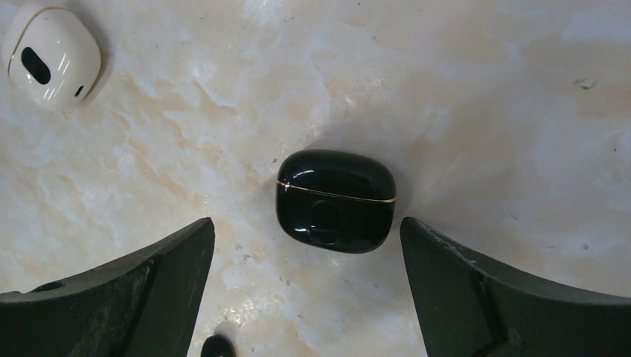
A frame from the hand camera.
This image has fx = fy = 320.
<question>Q: how far are the fingertips from the glossy black charging case at pixel (335, 190), in millimeters?</question>
<answer>25 millimetres</answer>
<question>How far must the end effector move forward until its tips are level with the white charging case at pixel (51, 53), in millimeters?</question>
<answer>70 millimetres</answer>
<question>Should the end effector go left or right so it's aligned with the white charging case at pixel (51, 53)?</question>
<answer>Left</answer>
